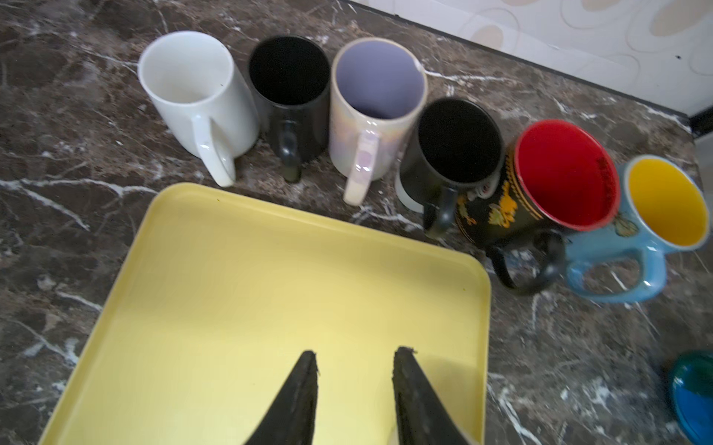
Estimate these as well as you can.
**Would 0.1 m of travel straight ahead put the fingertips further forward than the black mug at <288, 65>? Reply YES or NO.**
NO

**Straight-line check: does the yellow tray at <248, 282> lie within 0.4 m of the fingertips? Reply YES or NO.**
YES

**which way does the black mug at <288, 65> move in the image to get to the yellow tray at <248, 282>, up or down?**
down

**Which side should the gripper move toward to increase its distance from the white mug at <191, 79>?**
right

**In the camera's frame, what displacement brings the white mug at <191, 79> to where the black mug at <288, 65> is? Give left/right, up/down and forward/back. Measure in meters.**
0.102 m to the right, 0.014 m up, 0.001 m forward

